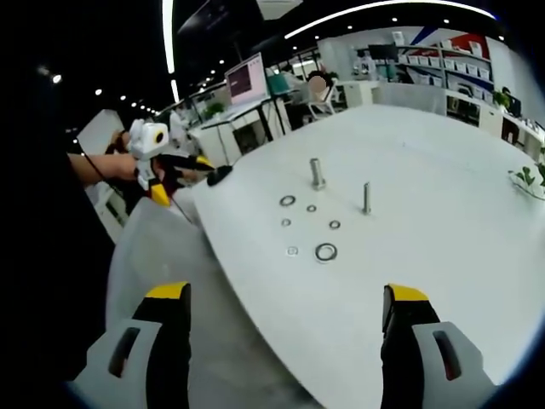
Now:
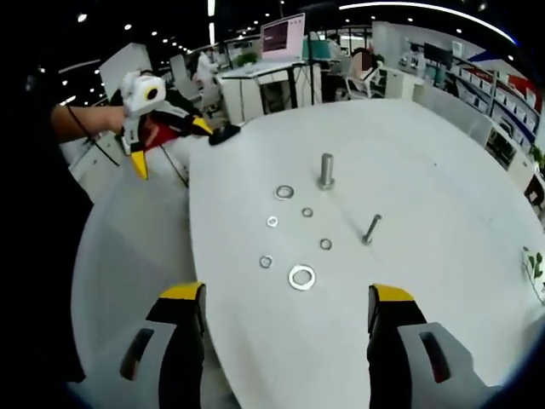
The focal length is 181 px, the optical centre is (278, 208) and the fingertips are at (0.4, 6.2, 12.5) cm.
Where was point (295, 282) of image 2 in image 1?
[321, 258]
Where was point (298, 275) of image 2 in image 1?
[322, 252]
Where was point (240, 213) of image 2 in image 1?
[256, 225]
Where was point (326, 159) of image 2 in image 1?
[314, 163]
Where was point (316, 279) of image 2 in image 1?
[337, 251]
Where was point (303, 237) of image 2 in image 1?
[315, 225]
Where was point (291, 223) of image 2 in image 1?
[301, 219]
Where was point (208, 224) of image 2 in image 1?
[230, 242]
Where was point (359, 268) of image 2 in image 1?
[368, 235]
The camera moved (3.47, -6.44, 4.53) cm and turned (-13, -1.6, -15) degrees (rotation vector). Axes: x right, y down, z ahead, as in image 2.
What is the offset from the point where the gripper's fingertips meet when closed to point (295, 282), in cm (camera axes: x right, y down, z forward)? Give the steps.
Same point in image 1: (321, 258)
Lens distortion: small
Corrected for the turn = (321, 258) rotated by (13, 1.6, 15) degrees = (316, 226)
Shift in y = 226 - 282 = -56 px
Pixels from centre = 226 - 208 = 18 px
Depth = (focal length · move down - pixels from centre · move ahead) / shift = (181 · (-6.44) - 18 · 4.53) / (-56) = (-1165.64 - 81.54) / (-56) = -1247.18 / (-56) = 22.3 cm
Right of the camera ≈ 2.3 cm
Down from the camera ≈ 9.8 cm
From the fingertips = (right, down, depth) - fingertips = (2.3, 9.8, 22.3) - (0.4, 6.2, 12.5) = (1.9, 3.6, 9.8) cm
Between the fingers? no
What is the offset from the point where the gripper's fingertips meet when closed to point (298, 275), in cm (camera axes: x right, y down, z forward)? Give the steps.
Same point in image 1: (322, 252)
Lens distortion: small
Corrected for the turn = (322, 252) rotated by (13, 1.6, 15) degrees = (318, 221)
Shift in y = 221 - 275 = -54 px
Pixels from centre = 221 - 208 = 13 px
Depth = (focal length · move down - pixels from centre · move ahead) / shift = (181 · (-6.44) - 13 · 4.53) / (-54) = (-1165.64 - 58.89) / (-54) = -1224.53 / (-54) = 22.7 cm
Right of the camera ≈ 2.7 cm
Down from the camera ≈ 9.0 cm
From the fingertips = (right, down, depth) - fingertips = (2.7, 9.0, 22.7) - (0.4, 6.2, 12.5) = (2.3, 2.8, 10.2) cm
Between the fingers? no
